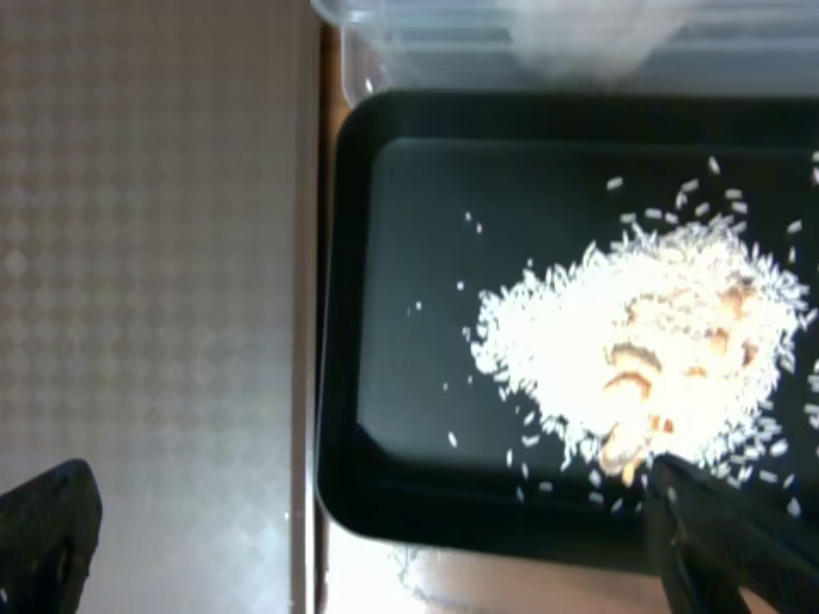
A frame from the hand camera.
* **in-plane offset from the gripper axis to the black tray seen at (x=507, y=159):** 6.7 cm right, then 2.6 cm up
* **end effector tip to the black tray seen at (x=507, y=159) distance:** 20.3 cm
